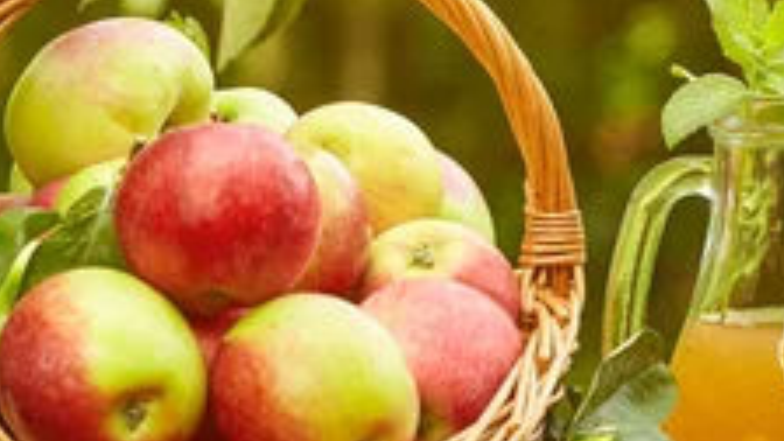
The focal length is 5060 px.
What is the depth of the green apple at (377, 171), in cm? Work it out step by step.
Endpoints: (327, 104), (430, 218)
Physical size ≈ 5.8 cm
Size in the image = √((430 − 327)² + (218 − 104)²) = 154 px
Depth = focal length × physical size ÷ size in the image = 5060 × 5.8 ÷ 154 = 190.6 cm
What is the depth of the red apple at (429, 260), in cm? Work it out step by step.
Endpoints: (364, 270), (520, 294)
Physical size ≈ 5.8 cm
Size in the image = √((520 − 364)² + (294 − 270)²) = 158 px
Depth = focal length × physical size ÷ size in the image = 5060 × 5.8 ÷ 158 = 185.7 cm
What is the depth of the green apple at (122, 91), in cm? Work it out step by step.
Endpoints: (7, 148), (202, 50)
Physical size ≈ 8.1 cm
Size in the image = √((202 − 7)² + (148 − 50)²) = 218 px
Depth = focal length × physical size ÷ size in the image = 5060 × 8.1 ÷ 218 = 188.0 cm
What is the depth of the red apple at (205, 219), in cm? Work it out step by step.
Endpoints: (114, 218), (320, 218)
Physical size ≈ 7.2 cm
Size in the image = 320 − 114 = 206 px
Depth = focal length × physical size ÷ size in the image = 5060 × 7.2 ÷ 206 = 176.9 cm
